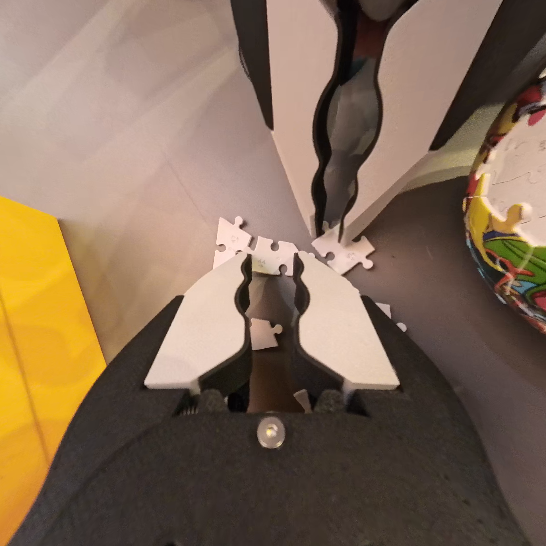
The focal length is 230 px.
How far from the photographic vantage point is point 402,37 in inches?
2.65

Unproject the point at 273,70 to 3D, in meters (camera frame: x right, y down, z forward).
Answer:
(0.000, -0.077, 0.087)

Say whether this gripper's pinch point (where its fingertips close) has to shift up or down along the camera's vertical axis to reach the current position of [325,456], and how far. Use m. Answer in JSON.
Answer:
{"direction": "down", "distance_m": 0.047}

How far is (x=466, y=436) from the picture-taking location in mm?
52

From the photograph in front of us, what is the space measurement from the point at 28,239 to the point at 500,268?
0.825 ft

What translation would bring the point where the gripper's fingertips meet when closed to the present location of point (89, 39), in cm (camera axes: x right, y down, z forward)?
(-15.1, -18.2, 4.6)

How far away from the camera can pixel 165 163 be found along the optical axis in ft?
0.56

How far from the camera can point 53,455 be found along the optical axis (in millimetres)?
113

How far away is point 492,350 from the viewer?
0.13 metres

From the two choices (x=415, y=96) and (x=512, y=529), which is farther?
(x=415, y=96)

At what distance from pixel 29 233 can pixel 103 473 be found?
183mm

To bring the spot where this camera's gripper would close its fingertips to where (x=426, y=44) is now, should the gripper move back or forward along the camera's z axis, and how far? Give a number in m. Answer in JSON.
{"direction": "back", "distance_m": 0.077}

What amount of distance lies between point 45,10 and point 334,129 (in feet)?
0.91

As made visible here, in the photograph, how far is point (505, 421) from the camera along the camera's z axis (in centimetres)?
12.5

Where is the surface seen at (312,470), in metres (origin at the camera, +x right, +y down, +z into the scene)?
(0.008, 0.038, 0.044)

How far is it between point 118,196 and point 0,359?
0.393ft

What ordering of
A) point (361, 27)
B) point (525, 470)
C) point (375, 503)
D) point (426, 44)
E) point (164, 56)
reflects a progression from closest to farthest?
point (375, 503) < point (426, 44) < point (361, 27) < point (525, 470) < point (164, 56)

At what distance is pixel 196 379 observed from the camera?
0.06 meters

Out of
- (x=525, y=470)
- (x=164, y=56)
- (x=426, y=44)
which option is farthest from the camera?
(x=164, y=56)

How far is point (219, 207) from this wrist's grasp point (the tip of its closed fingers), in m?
0.06

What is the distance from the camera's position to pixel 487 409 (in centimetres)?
12.7

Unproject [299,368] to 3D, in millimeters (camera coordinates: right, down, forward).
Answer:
(8, 30, 73)

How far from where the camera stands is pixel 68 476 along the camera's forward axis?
0.05 metres

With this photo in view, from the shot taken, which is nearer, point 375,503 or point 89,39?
point 375,503

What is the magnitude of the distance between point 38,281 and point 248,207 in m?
0.14

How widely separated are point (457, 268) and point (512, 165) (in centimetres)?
7.6

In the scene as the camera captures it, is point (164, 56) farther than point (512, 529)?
Yes
